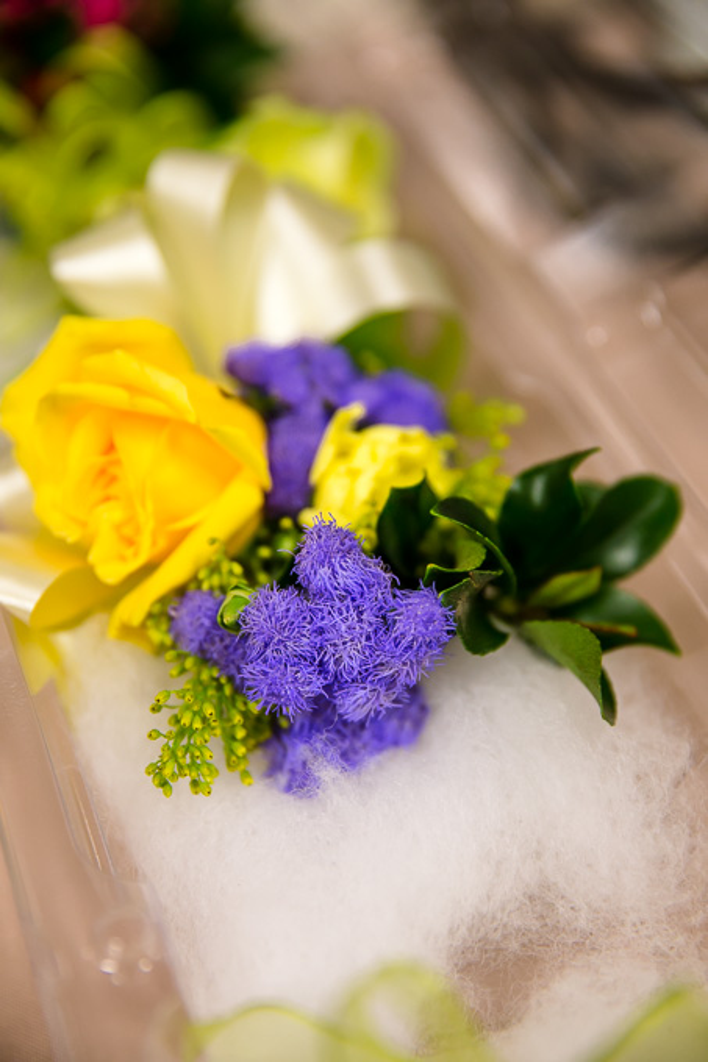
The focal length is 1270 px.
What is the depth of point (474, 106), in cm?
37.2
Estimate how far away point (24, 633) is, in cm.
23.9
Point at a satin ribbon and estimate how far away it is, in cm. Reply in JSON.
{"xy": [239, 260], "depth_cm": 29.5}
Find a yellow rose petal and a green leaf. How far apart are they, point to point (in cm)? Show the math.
Yellow rose petal: pixel (193, 553), depth ≈ 22.4 cm
Green leaf: pixel (541, 516), depth ≈ 23.5 cm
Gap across the image ≈ 6.3 cm
Depth gap = 23.5 - 22.4 = 1.1 cm
Distance = √(gap across the image² + depth gap²) = √(6.3² + 1.1²) = 6.4 cm
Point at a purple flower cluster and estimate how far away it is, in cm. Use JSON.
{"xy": [325, 655], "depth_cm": 20.8}
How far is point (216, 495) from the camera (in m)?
0.231
